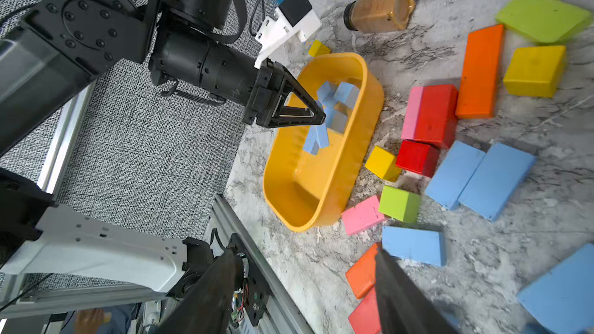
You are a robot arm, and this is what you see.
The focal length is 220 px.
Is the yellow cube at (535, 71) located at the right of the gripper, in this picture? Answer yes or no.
Yes.
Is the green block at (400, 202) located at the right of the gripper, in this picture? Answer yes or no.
Yes.
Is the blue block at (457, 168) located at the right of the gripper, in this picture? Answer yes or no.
Yes.
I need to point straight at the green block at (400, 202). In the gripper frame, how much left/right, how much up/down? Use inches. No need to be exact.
4 in right, then 3 in down.
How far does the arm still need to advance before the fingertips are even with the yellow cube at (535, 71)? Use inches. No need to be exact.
~5 in.
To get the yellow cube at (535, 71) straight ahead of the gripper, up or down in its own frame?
Up.
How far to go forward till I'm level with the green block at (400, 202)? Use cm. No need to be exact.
~12 cm.
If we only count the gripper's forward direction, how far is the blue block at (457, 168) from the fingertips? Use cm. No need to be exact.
~12 cm.
